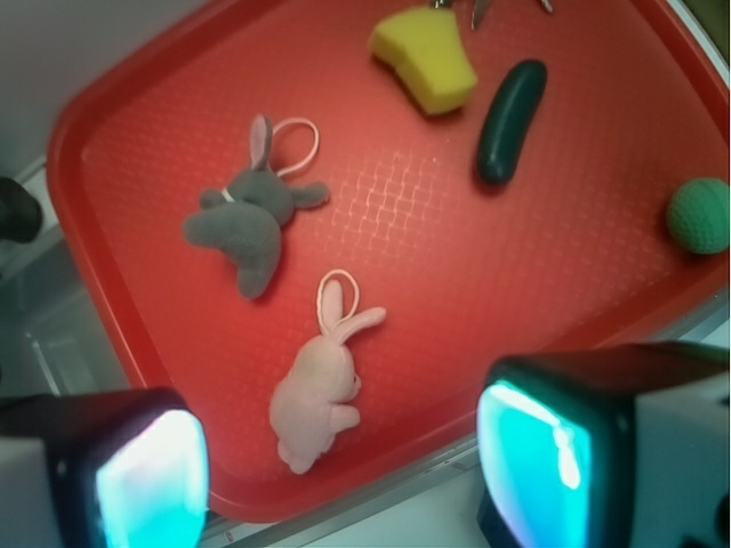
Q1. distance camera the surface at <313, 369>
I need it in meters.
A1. 0.188 m

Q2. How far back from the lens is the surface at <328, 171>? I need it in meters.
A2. 0.219 m

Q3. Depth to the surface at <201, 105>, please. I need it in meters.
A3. 0.231 m

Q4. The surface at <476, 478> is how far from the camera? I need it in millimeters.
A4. 202 mm

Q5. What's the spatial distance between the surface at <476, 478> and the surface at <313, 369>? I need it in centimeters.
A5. 11.1 cm

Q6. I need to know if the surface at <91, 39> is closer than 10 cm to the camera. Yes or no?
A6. No

